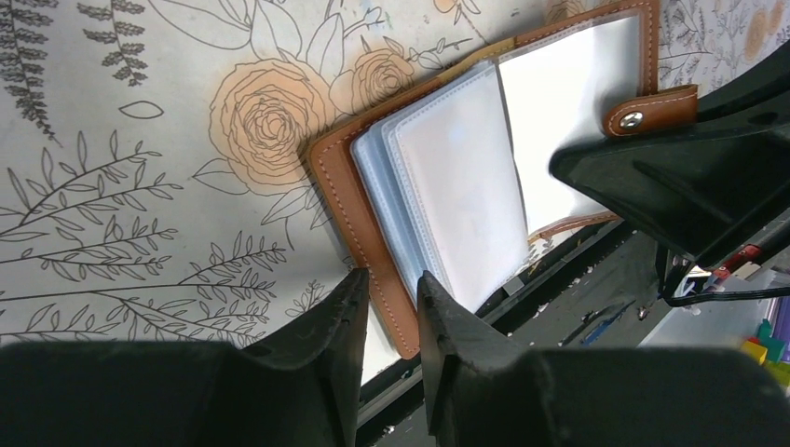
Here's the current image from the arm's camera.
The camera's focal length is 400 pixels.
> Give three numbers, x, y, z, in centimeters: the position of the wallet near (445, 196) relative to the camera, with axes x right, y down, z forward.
(1.8, -1.2, 15.0)
